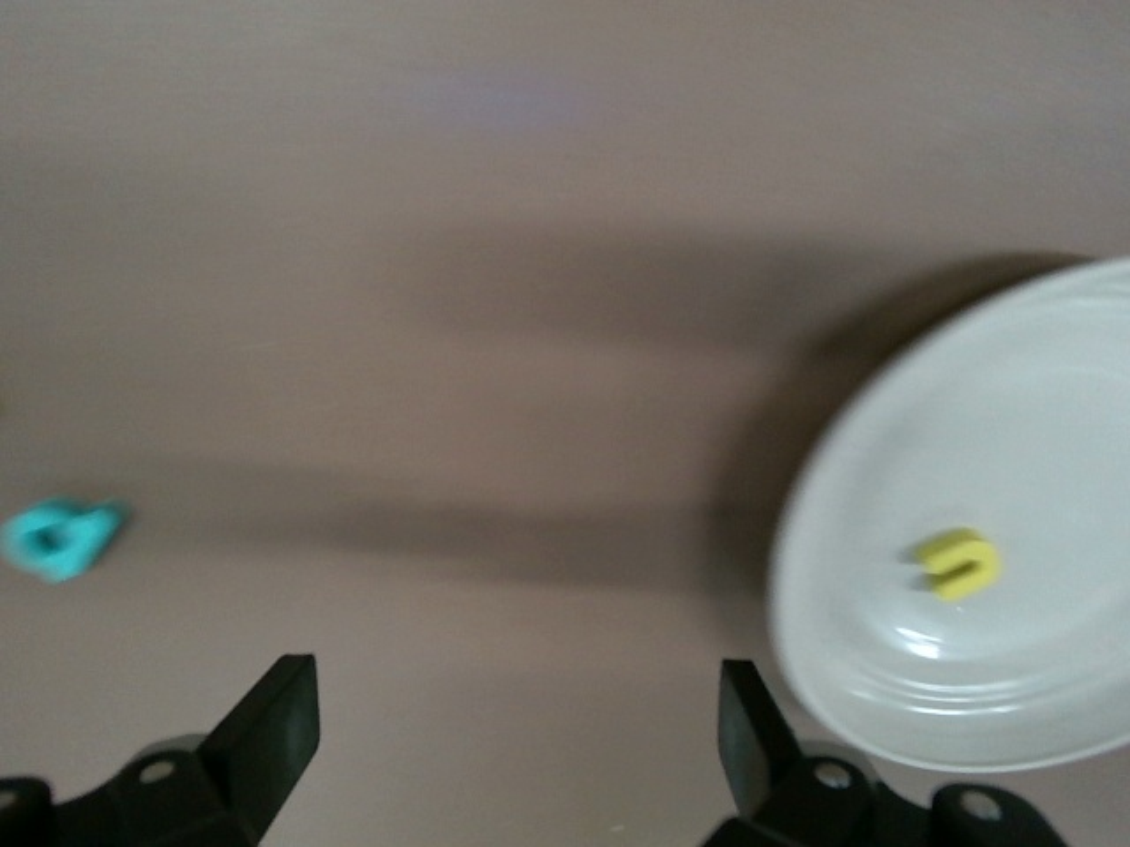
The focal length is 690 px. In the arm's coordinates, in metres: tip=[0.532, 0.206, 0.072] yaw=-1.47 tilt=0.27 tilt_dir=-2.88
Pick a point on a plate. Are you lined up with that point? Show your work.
Plate: pixel (991, 431)
Spot straight below the gripper: (525, 514)
Gap right in the image ≈ 0.157 m
Gap up in the image ≈ 0.028 m
Image right, in the arm's axes = (cos(yaw), sin(yaw)) = (cos(-1.47), sin(-1.47)) = (0.101, -0.995)
Image up, in the arm's axes = (-sin(yaw), cos(yaw)) = (0.995, 0.101)
Move = gap right × image right + gap up × image up = 0.157 × (0.101, -0.995) + 0.028 × (0.995, 0.101) = (0.044, -0.153) m
New position = tip + move = (0.532, 0.206) + (0.044, -0.153) = (0.576, 0.053) m
Distance to move = √(0.044² + (-0.153)²) = 0.159 m
Lined up (within 0.02 m)? 0.159 ≥ 0.02, so no
